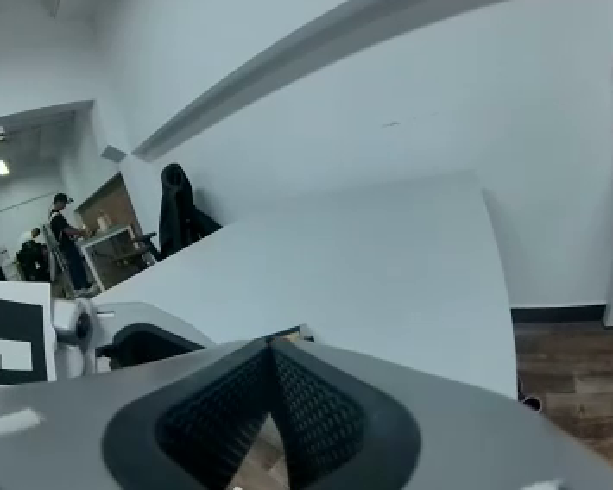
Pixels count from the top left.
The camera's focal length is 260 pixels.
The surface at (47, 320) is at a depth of 0.114 metres.
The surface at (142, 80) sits 1.546 metres from the camera.
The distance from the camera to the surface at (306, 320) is 0.387 metres.
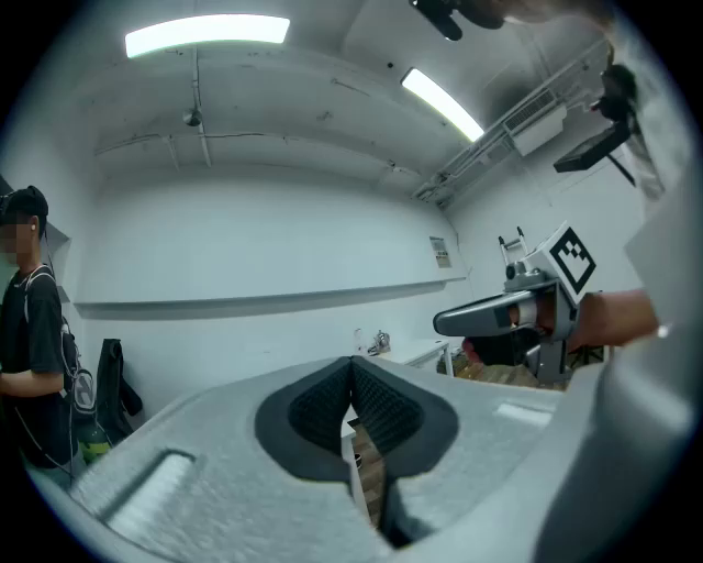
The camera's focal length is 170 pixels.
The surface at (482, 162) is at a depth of 2.062 metres.
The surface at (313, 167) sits 1.934 metres from the camera.
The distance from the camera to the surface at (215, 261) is 1.197 metres.
